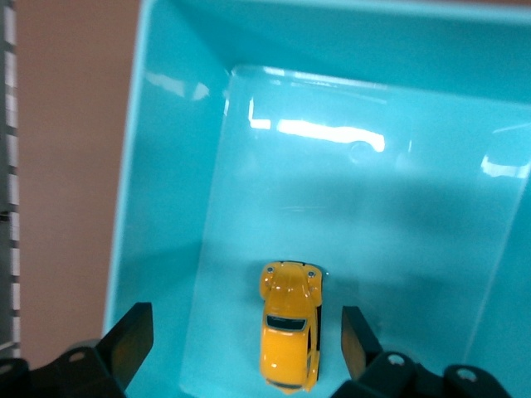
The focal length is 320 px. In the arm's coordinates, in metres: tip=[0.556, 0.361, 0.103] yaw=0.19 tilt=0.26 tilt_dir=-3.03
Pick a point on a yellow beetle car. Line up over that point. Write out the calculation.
Yellow beetle car: pixel (290, 283)
Spot straight below the gripper: (282, 277)
Error right in the image ≈ 0.006 m
Error up in the image ≈ -0.004 m
Image right, in the arm's axes = (cos(yaw), sin(yaw)) = (cos(0.19), sin(0.19)) = (0.982, 0.189)
Image up, in the arm's axes = (-sin(yaw), cos(yaw)) = (-0.189, 0.982)
Move = error right × image right + error up × image up = 0.006 × (0.982, 0.189) + (-0.004) × (-0.189, 0.982) = (0.007, -0.003) m
Target = tip + move = (0.556, 0.361) + (0.007, -0.003) = (0.563, 0.358) m
Distance to move = √(0.007² + (-0.003)²) = 0.008 m
Lined up before the move (within 0.02 m)? 0.008 < 0.02, so yes
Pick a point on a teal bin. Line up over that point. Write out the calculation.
Teal bin: pixel (342, 136)
Spot straight below the gripper: (282, 277)
Error right in the image ≈ 0.044 m
Error up in the image ≈ 0.107 m
Image right, in the arm's axes = (cos(yaw), sin(yaw)) = (cos(0.19), sin(0.19)) = (0.982, 0.189)
Image up, in the arm's axes = (-sin(yaw), cos(yaw)) = (-0.189, 0.982)
Move = error right × image right + error up × image up = 0.044 × (0.982, 0.189) + 0.107 × (-0.189, 0.982) = (0.023, 0.113) m
Target = tip + move = (0.556, 0.361) + (0.023, 0.113) = (0.579, 0.474) m
Distance to move = √(0.023² + 0.113²) = 0.115 m
Lined up before the move (within 0.02 m)? 0.115 ≥ 0.02, so no
